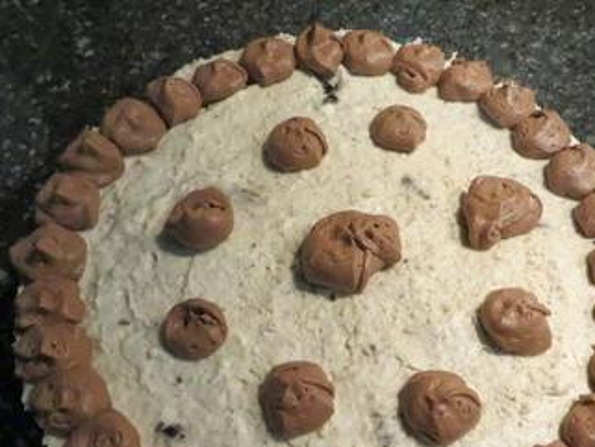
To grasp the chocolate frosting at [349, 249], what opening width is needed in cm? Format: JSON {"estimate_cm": 3.8}
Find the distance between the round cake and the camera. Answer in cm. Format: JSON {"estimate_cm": 43.0}
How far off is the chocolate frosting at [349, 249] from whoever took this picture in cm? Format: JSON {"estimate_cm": 42.0}
